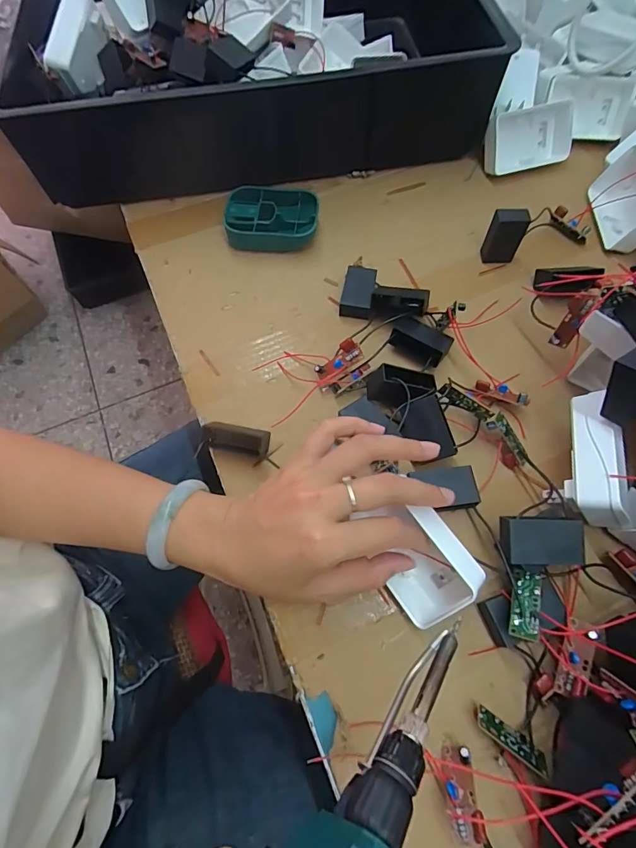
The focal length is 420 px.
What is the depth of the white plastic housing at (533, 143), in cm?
45.7
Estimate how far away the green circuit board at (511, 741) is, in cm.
24.9
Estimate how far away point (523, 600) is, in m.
0.261
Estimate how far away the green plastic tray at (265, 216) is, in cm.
43.0
